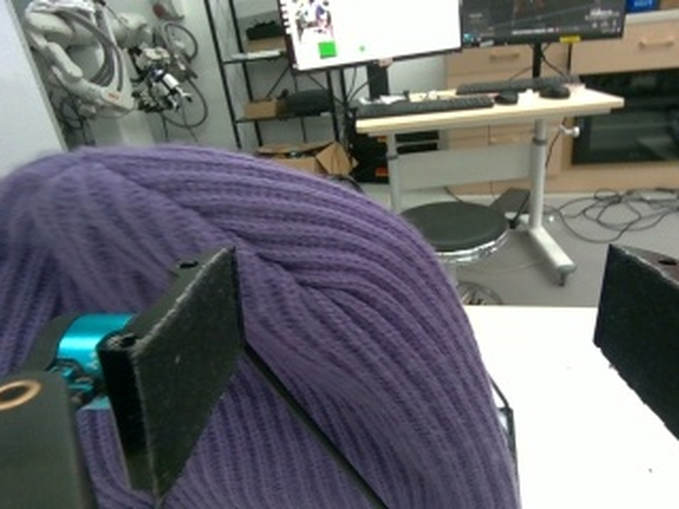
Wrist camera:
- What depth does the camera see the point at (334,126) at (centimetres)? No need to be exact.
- Somewhere near 298 cm.
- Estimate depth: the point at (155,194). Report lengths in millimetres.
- It's about 124 mm away.
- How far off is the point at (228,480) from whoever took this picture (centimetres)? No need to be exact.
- Roughly 17 cm from the viewpoint.
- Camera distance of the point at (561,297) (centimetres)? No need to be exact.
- The depth is 152 cm.
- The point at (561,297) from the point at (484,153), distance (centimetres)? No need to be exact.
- Somewhere around 64 cm.
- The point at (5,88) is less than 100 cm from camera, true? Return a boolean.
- False
